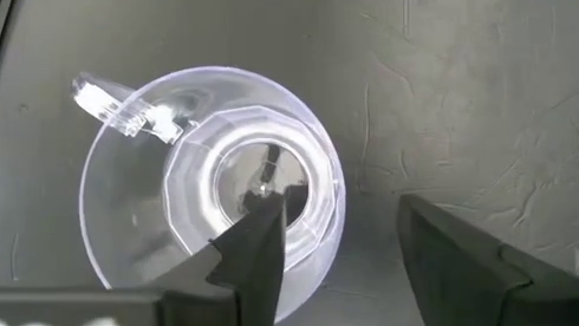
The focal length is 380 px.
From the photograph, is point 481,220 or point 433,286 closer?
point 433,286

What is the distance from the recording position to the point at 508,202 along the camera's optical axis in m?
0.167

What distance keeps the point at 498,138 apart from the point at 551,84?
0.111 ft

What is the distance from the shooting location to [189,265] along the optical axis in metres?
0.068

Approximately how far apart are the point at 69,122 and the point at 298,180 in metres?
0.123

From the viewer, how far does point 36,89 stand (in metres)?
0.202

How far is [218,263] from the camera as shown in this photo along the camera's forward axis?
67 millimetres

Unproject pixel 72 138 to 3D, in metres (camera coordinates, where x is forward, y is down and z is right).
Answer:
(0.199, -0.013, -0.111)

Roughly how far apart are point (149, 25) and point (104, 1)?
2.9 centimetres

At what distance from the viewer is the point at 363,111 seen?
0.579 ft

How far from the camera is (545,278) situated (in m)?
0.060

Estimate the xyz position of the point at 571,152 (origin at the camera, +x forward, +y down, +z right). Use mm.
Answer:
(163, -4, 124)

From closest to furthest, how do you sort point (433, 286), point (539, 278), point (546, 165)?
point (539, 278) < point (433, 286) < point (546, 165)

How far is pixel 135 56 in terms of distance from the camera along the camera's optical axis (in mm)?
194

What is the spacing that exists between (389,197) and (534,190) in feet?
0.209

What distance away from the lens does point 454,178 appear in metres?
0.171

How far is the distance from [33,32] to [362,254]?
20.4 cm

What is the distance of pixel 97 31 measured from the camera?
19.7cm

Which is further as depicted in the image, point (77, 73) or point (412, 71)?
point (77, 73)

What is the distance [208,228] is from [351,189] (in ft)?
0.230

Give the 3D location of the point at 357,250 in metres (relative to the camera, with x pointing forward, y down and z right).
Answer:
(0.177, 0.040, 0.031)

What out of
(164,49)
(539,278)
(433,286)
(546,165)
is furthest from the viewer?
(164,49)

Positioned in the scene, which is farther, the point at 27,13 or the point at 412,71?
the point at 27,13
